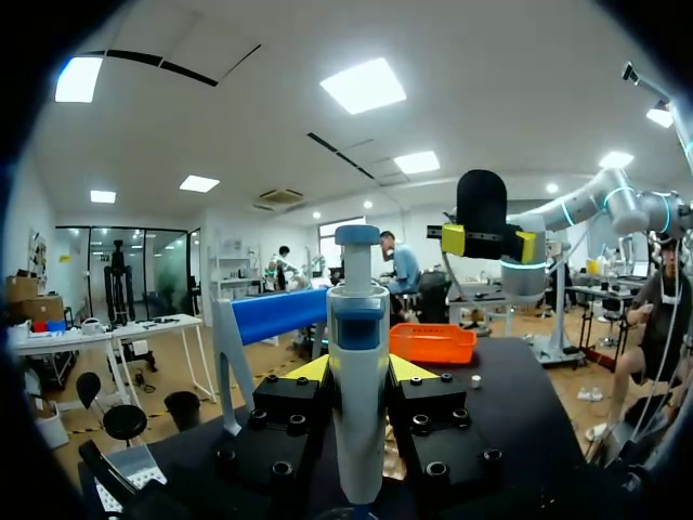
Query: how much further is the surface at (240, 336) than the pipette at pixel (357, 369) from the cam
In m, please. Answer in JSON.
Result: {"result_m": 0.20}
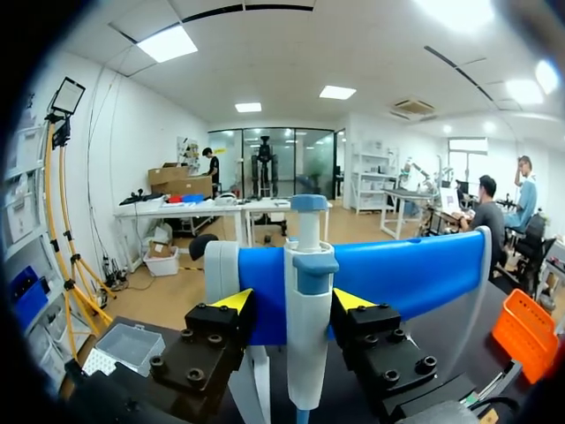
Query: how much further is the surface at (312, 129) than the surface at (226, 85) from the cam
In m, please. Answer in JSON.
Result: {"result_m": 2.74}
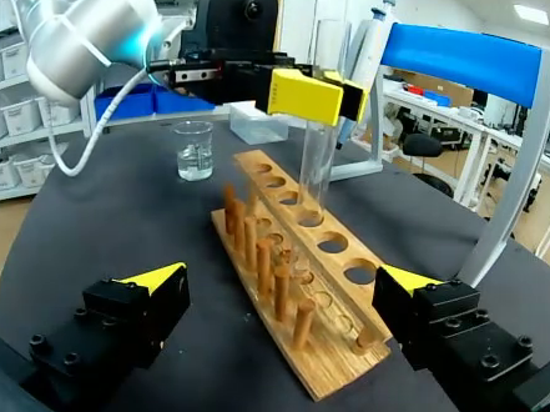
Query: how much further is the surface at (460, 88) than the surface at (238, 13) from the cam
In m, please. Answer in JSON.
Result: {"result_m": 2.25}
